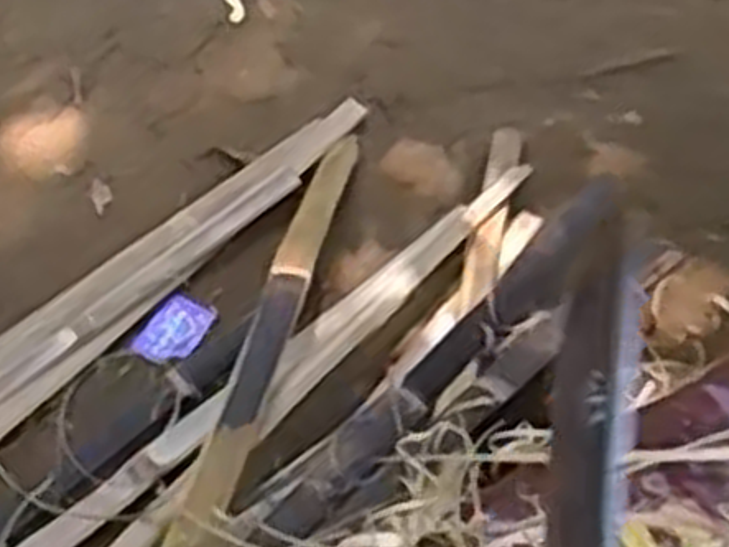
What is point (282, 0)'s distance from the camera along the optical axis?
1.51m

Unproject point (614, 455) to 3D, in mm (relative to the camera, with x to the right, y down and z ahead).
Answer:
(53, 39, 276)

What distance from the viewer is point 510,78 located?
1.46m

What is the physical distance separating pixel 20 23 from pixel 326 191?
1.582 feet

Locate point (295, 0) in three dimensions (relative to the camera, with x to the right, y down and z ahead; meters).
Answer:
(-0.087, -0.328, 1.516)

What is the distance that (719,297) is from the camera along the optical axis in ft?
4.25

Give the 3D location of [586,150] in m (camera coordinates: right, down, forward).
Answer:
(0.231, -0.130, 1.387)

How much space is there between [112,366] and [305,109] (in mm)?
398

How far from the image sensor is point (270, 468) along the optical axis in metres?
1.03

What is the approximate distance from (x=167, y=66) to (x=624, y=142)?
519 mm

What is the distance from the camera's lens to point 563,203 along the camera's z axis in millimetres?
1328

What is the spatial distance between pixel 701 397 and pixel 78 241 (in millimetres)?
759

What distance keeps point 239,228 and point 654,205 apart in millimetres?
433

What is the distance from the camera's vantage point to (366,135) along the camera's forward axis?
138.3cm

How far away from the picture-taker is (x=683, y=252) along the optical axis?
4.354ft

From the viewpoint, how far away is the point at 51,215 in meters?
1.33

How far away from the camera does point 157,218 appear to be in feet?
4.38
